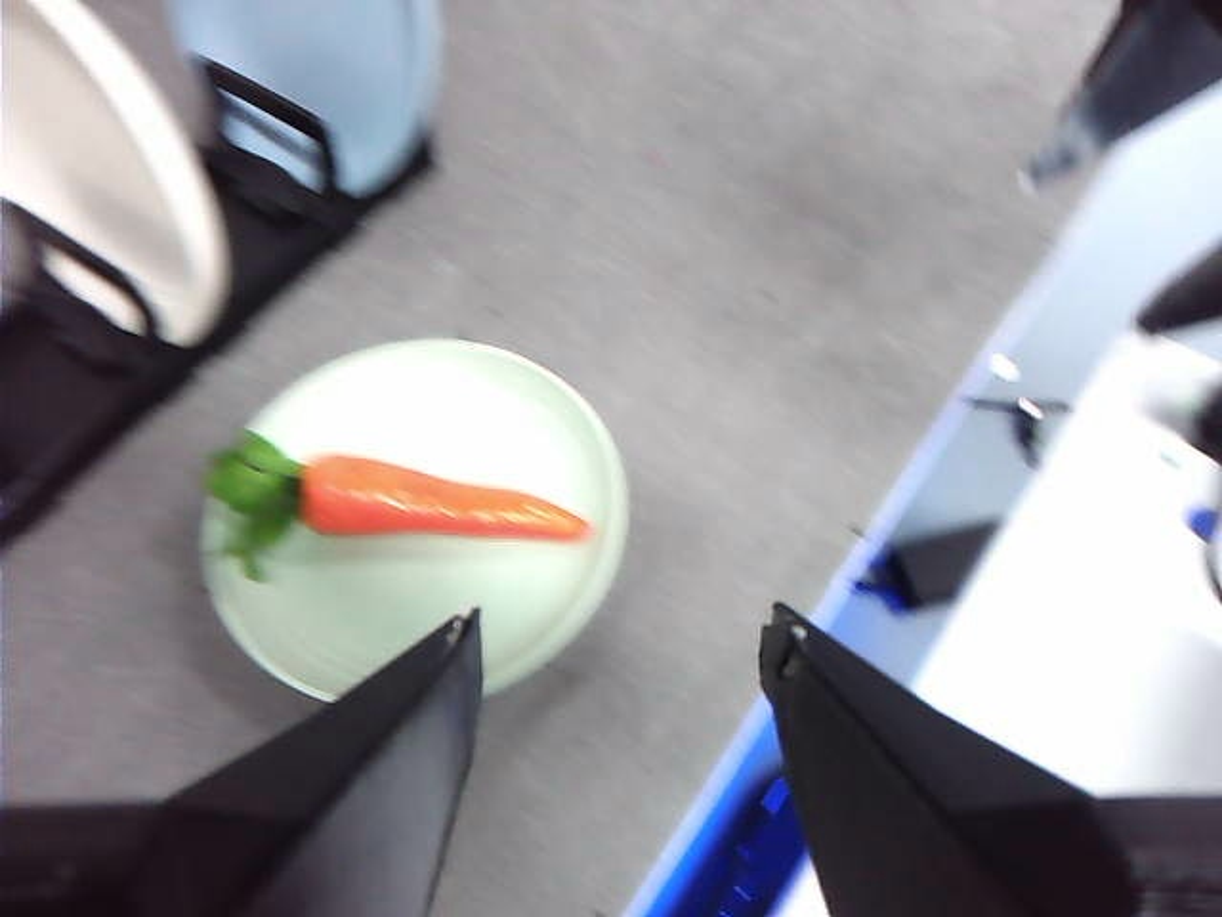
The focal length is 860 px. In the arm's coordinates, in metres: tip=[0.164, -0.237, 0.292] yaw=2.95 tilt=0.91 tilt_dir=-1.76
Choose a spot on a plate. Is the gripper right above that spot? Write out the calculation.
Plate: pixel (421, 593)
Where the gripper would land: (629, 868)
Gap right in the picture ≈ -0.103 m
Gap up in the picture ≈ 0.123 m
Picture right, in the arm's axes = (cos(yaw), sin(yaw)) = (cos(2.95), sin(2.95)) = (-0.982, 0.190)
Picture up, in the arm's axes = (-sin(yaw), cos(yaw)) = (-0.190, -0.982)
Move = gap right · picture right + gap up · picture up = -0.103 · (-0.982, 0.190) + 0.123 · (-0.190, -0.982) = (0.078, -0.140) m
New position = tip + move = (0.164, -0.237) + (0.078, -0.140) = (0.242, -0.377) m
Length of the move = √(0.078² + (-0.140)²) = 0.160 m
Lined up (within 0.02 m)? 0.160 ≥ 0.02, so no
